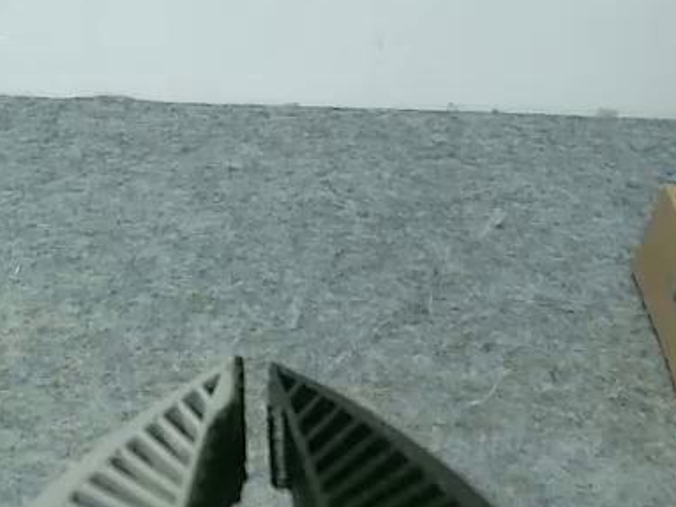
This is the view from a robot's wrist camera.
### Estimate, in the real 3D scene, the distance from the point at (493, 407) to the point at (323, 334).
approximately 0.082 m

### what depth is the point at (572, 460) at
approximately 0.319 m

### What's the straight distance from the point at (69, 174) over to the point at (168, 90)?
approximately 0.104 m

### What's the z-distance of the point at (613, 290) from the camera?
approximately 0.403 m

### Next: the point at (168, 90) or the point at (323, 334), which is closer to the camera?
the point at (323, 334)

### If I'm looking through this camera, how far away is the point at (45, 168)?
approximately 0.453 m

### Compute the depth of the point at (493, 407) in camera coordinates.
approximately 0.337 m

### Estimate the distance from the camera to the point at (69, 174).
approximately 0.451 m

